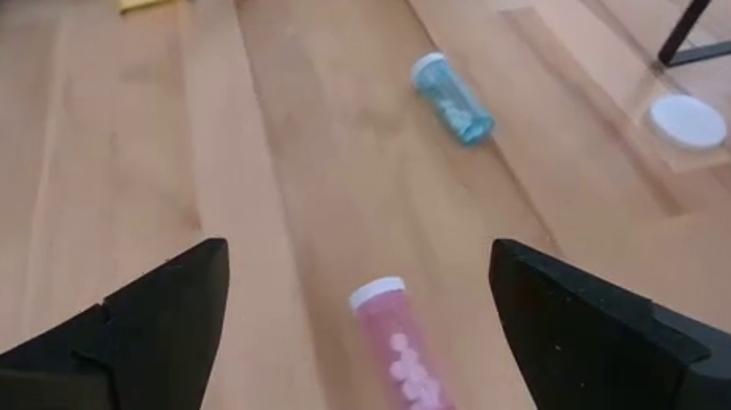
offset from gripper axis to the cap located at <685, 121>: right 0.224 metres, down 0.030 metres
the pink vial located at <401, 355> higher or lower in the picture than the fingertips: lower
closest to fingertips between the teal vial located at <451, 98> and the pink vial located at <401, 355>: the pink vial
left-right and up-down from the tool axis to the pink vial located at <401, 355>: right 0.027 metres, down 0.105 metres
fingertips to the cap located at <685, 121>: 0.314 metres
